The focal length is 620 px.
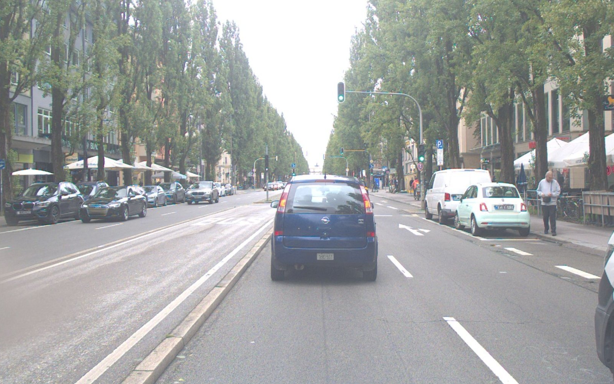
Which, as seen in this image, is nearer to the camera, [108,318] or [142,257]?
[108,318]

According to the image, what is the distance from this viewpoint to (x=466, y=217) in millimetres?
18928

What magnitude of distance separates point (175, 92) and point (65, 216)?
120ft

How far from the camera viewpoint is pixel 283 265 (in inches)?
359

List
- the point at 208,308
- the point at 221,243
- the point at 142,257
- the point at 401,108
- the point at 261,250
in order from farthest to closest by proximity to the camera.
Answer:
the point at 401,108
the point at 221,243
the point at 261,250
the point at 142,257
the point at 208,308

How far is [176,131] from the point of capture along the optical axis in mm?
62429

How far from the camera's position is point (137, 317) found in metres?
6.64

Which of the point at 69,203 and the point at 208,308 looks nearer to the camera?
the point at 208,308

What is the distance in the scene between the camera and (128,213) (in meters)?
26.4

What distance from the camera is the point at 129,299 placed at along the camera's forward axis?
24.9 feet

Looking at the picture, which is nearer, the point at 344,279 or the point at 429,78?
the point at 344,279

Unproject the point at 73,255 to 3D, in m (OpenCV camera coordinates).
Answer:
(-5.03, 1.30, 13.52)

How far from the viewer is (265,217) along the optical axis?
2444cm

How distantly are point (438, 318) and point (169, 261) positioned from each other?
223 inches

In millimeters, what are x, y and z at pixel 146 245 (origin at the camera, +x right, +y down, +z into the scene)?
(-3601, 1135, 14035)

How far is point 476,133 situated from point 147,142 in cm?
3678

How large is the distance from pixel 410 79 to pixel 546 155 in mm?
24260

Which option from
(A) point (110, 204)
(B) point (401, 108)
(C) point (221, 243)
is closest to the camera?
(C) point (221, 243)

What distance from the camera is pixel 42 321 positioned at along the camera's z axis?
6.38 meters

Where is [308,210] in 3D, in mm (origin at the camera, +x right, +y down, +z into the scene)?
(27, 266, 9170)

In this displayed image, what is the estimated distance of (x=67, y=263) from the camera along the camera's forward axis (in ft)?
36.5

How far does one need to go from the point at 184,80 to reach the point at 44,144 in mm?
24284

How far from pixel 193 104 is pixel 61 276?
70013 millimetres
